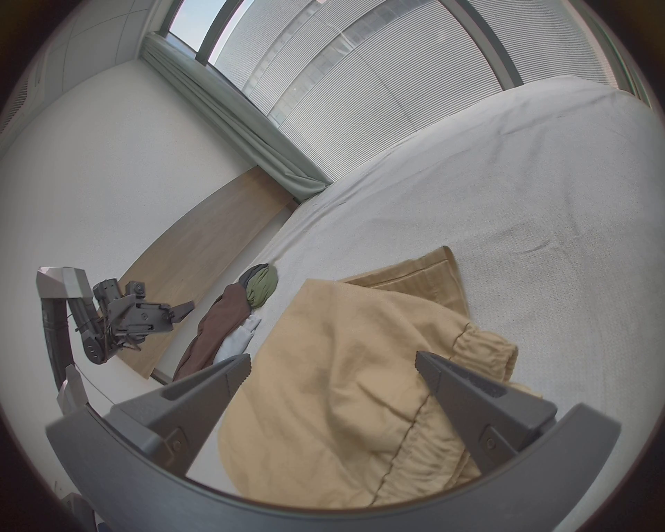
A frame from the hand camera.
How far is the spot at 465,224 away from the spot at 327,254?
[A] 54.7cm
[B] 25.0cm
[C] 119.7cm
B
Which is closer to the camera if you compare the spot at 354,192 and the spot at 327,254?
[A] the spot at 327,254
[B] the spot at 354,192
A
The spot at 278,311 or the spot at 192,147, which one's closer?
[A] the spot at 278,311
[B] the spot at 192,147
A
What is the depth value of the spot at 293,153?
[A] 231.4cm
[B] 107.4cm
B
